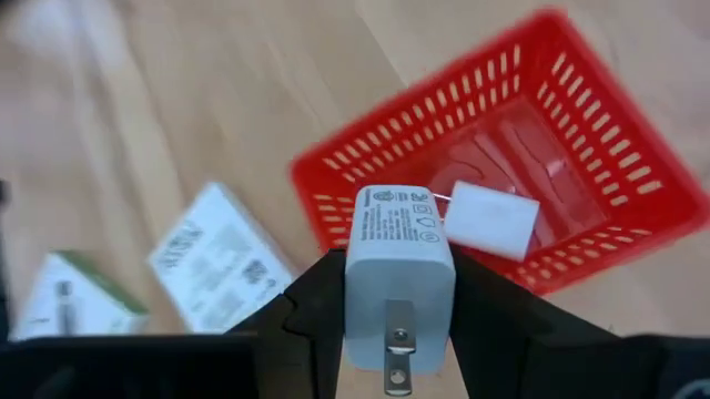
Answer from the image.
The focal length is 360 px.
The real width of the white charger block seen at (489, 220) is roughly 0.043m.
